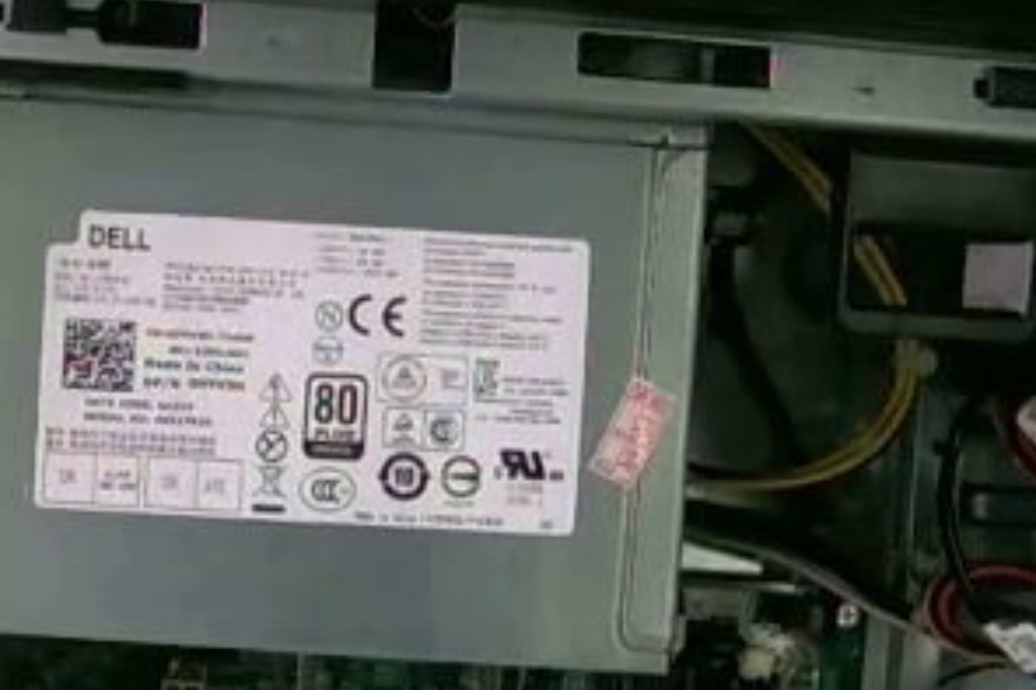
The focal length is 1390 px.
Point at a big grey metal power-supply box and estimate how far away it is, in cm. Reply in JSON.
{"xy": [236, 376], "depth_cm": 19.8}
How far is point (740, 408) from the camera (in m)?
0.354
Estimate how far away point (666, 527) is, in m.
0.201
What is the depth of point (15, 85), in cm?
19.6
